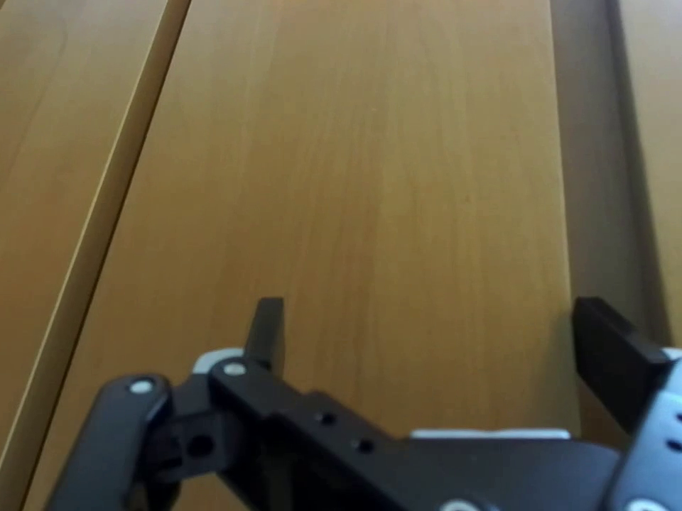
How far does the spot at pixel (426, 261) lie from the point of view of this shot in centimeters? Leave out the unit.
18.4

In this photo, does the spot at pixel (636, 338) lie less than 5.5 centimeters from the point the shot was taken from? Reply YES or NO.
NO

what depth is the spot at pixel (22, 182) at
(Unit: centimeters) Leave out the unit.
30.8

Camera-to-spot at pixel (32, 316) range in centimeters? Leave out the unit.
25.2

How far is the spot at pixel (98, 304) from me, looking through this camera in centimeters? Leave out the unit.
23.8

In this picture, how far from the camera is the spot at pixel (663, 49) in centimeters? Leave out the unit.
18.4

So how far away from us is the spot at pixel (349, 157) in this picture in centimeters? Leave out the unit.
21.9

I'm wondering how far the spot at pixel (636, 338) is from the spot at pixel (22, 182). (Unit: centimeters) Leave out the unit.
32.5

